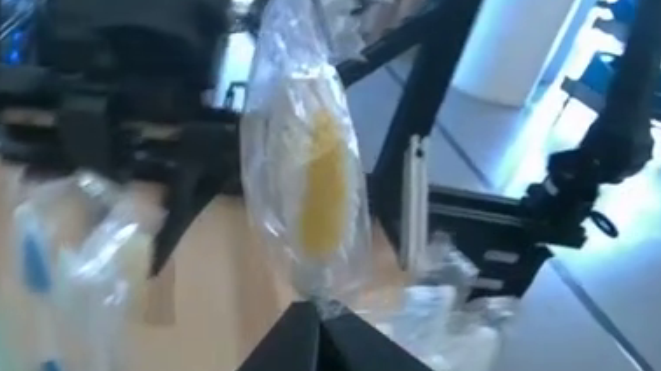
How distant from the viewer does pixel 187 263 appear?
0.488 m

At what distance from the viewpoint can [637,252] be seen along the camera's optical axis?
3.000m

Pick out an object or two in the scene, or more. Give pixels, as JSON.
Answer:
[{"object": "clear wrapper", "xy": [308, 226]}]

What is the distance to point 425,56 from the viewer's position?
0.583 meters

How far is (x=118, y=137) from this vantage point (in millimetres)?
288

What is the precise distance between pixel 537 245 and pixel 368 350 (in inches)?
27.29

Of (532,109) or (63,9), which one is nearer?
(63,9)

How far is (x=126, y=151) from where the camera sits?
29.5 cm

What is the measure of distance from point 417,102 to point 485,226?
0.191 metres

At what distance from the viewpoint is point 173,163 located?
0.947 ft

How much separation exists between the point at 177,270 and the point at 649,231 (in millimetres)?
3380

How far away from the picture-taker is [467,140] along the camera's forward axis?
3572 millimetres

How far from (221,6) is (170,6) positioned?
0.024 m

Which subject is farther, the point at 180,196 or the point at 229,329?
the point at 229,329

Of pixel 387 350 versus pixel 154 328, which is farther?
pixel 154 328

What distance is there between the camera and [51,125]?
0.969 ft

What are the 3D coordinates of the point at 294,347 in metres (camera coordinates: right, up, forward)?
(-0.005, -0.024, 0.081)

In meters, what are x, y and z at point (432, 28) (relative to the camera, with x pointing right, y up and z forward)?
(0.097, 0.151, 0.569)
